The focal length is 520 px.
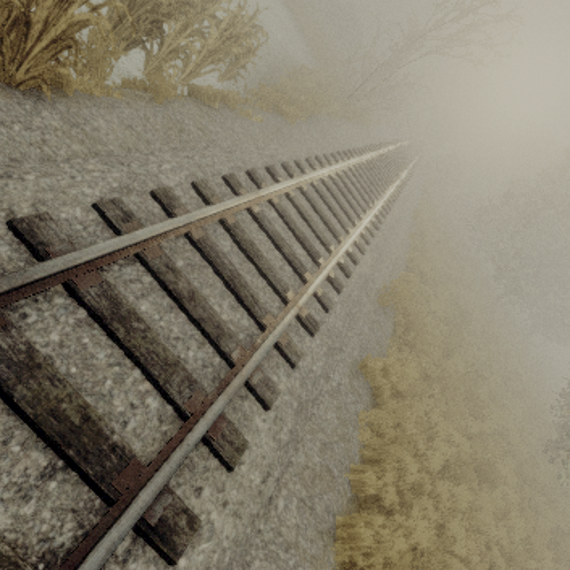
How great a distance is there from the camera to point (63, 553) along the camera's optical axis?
2936 millimetres

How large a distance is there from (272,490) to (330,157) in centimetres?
1156

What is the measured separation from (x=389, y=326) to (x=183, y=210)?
20.5 ft

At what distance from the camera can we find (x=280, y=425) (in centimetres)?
522

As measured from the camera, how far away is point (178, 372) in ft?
14.6

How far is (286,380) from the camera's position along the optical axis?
5831 millimetres

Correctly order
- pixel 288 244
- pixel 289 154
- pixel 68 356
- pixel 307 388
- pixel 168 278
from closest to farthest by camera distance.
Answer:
pixel 68 356
pixel 168 278
pixel 307 388
pixel 288 244
pixel 289 154

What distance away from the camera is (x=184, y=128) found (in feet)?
26.9

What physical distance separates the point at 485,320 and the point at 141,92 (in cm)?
1988

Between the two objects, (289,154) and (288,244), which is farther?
(289,154)

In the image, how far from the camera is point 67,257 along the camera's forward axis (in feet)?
13.2

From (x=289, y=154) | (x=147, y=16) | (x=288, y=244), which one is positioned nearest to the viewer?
(x=288, y=244)

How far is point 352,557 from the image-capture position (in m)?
5.23

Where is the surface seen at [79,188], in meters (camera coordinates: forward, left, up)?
(5.07, 1.79, 0.84)

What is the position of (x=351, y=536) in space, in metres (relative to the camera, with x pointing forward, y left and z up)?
(5.23, -0.71, -2.68)

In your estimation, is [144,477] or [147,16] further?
[147,16]

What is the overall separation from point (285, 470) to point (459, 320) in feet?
46.8

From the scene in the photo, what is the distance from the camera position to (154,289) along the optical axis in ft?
16.4

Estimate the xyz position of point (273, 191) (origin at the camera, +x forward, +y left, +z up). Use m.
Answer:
(8.51, 0.12, 1.45)

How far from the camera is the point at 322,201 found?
1146cm

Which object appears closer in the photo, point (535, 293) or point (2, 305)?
point (2, 305)

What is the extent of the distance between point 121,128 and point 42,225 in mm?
2744

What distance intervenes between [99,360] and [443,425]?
7.68 metres
